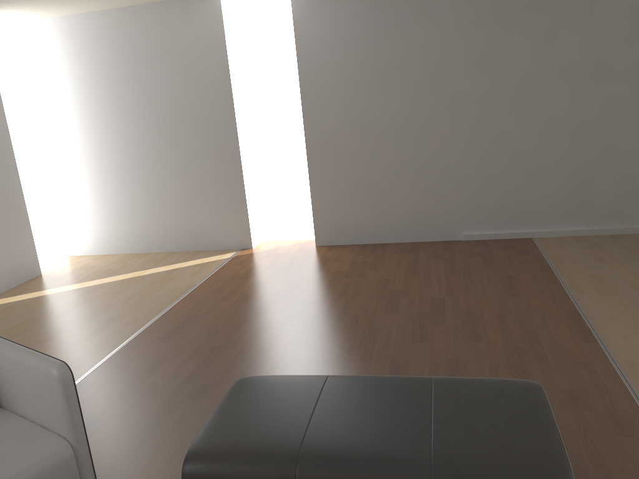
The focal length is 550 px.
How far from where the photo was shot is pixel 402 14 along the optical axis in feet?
16.7

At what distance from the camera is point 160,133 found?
5.88 meters

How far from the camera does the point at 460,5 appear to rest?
4.98 meters

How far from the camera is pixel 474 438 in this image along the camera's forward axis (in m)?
1.83

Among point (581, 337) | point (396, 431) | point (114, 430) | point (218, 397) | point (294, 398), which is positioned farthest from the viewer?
point (581, 337)

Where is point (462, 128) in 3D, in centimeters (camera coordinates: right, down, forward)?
(136, -105, 525)

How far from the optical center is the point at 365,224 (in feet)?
18.6

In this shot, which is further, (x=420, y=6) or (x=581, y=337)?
(x=420, y=6)

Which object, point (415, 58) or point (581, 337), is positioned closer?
point (581, 337)

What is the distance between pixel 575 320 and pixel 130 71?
482 centimetres

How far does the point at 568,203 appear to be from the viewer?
5228 millimetres

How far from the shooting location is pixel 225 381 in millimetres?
3112

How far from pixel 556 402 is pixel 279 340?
5.56 feet

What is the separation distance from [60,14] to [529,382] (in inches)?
224

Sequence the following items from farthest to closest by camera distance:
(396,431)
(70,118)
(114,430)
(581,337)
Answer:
(70,118), (581,337), (114,430), (396,431)

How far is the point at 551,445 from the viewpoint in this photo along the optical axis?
5.81ft

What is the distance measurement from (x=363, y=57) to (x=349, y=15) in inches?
15.8

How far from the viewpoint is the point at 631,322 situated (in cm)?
334

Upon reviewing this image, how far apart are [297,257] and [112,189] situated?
2.31m

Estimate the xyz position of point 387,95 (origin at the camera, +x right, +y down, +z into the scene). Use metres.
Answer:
(0.66, -1.38, 5.31)

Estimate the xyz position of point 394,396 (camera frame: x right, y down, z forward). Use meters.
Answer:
(0.29, 0.60, 2.12)

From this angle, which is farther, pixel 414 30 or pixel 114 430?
pixel 414 30

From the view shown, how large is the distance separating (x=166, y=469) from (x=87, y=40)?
490 centimetres
